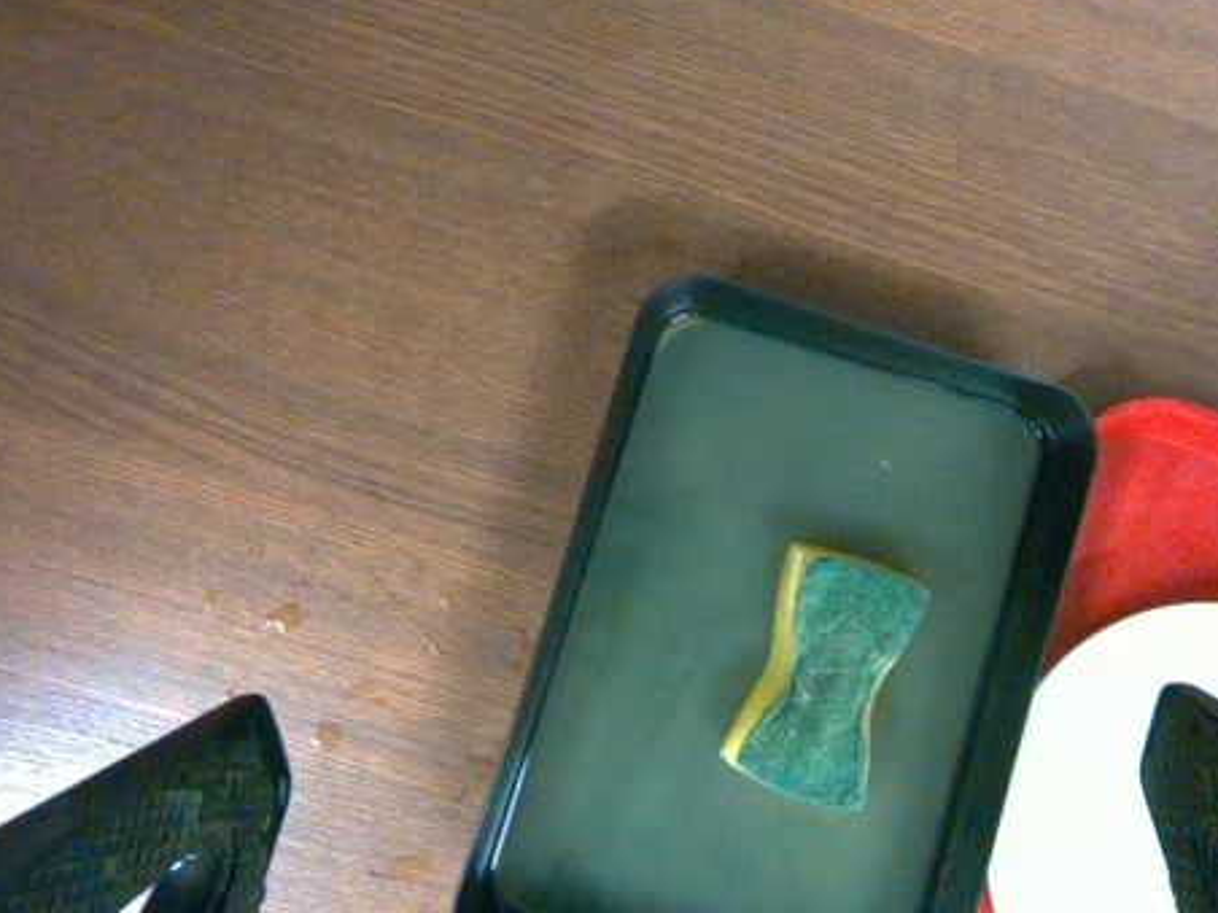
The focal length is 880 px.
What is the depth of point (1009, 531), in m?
0.38
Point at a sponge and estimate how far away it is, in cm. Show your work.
Pixel: (847, 615)
Endpoints: (787, 791), (864, 561)
Size in pixels = √((864 - 787)² + (791 - 561)²) = 243 px
True size ≈ 9.3 cm
Depth = focal length · true size / size in pixels = 880 · 9.3 / 243 = 33.7 cm
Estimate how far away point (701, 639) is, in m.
0.36
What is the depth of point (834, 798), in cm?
33.8
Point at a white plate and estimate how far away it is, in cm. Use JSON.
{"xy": [1076, 860], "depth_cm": 36.4}
